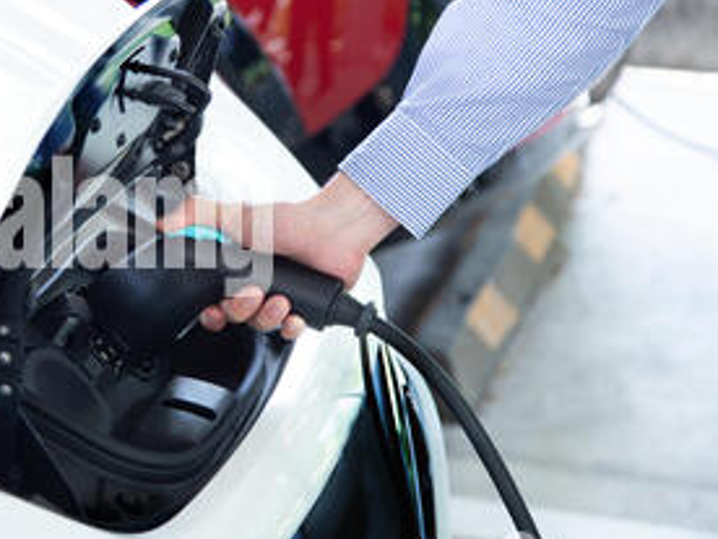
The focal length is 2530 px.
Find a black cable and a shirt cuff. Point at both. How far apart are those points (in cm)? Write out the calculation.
Black cable: pixel (464, 423), depth ≈ 196.1 cm
Shirt cuff: pixel (407, 173), depth ≈ 201.1 cm
Offset in the image plane ≈ 19.9 cm
Depth offset = 201.1 - 196.1 = 5.0 cm
Total distance = √(offset in the image plane² + depth offset²) = √(19.9² + 5.0²) = 20.5 cm
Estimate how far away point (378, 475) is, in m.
1.94
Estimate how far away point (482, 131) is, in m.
2.01
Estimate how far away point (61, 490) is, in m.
1.73
